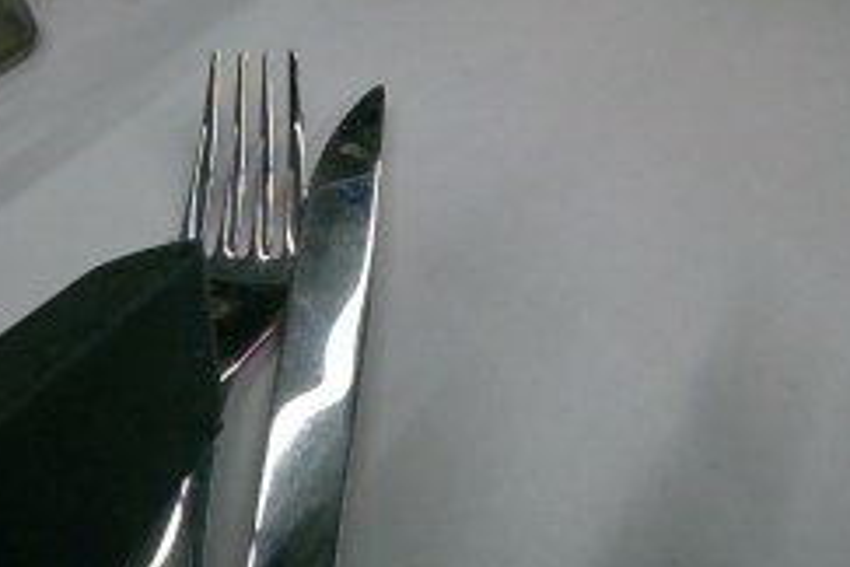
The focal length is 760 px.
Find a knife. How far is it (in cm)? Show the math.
Location: (309, 428)
Edge pixels: (280, 359), (357, 367)
Span in the image = √((357 − 280)² + (367 − 359)²) = 77 px
Real span ≈ 1.3 cm
Distance from the camera = focal length × real span / span in the image = 760 × 1.3 / 77 = 12.8 cm
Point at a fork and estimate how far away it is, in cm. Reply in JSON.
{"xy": [180, 540], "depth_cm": 10.9}
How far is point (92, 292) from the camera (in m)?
0.071
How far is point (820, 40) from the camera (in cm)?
21.2
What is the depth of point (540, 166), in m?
0.172
